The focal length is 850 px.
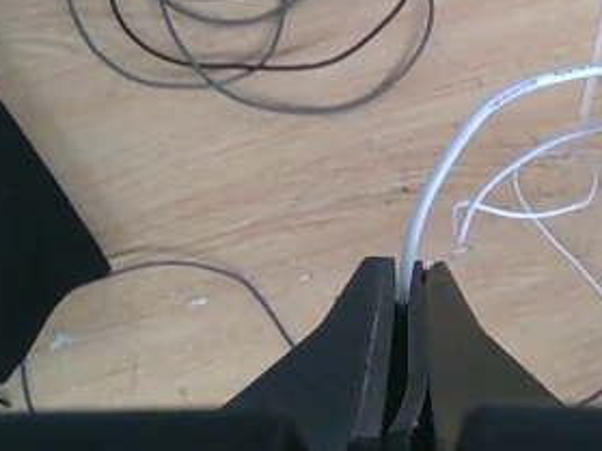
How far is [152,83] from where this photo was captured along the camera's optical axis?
0.42 meters

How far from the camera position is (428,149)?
0.43 meters

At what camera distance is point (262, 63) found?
43.4 centimetres

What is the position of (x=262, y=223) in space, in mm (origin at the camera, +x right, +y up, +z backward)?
(-18, 2, -428)

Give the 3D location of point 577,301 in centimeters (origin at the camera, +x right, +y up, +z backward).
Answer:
(14.0, -3.8, -41.8)

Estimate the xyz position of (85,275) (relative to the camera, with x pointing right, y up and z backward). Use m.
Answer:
(-0.099, -0.022, -0.407)

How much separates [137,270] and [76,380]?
0.06 meters

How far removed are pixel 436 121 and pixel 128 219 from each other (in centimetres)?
16.3

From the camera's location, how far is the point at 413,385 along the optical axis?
8.9 cm

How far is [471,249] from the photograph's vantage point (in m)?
0.42

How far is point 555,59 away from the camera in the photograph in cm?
43.7

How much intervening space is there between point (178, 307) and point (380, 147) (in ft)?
0.42

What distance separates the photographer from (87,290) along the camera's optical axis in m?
0.42

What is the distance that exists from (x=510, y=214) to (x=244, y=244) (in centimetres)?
13.5

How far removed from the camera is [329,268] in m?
0.42

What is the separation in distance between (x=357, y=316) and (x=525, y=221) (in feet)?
1.09

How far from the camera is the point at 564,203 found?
42.6cm

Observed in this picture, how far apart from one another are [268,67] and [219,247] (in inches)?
3.65
